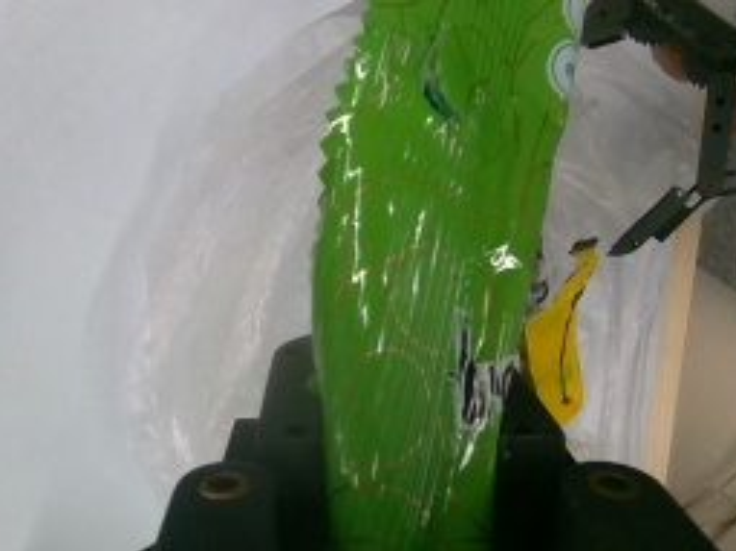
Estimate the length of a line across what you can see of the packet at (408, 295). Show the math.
Actual size ≈ 2.8 cm
Opposite edges: (311, 279), (525, 316)
Size in the image = √((525 − 311)² + (316 − 279)²) = 217 px
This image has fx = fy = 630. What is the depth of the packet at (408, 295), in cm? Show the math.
Depth = focal length × actual size ÷ size in the image = 630 × 2.8 ÷ 217 = 8.1 cm
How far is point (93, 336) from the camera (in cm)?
32.6
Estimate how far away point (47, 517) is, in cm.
30.5
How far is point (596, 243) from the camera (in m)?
0.367
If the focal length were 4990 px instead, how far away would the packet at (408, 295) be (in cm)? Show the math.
Depth = focal length × actual size ÷ size in the image = 4990 × 2.8 ÷ 217 = 64.4 cm
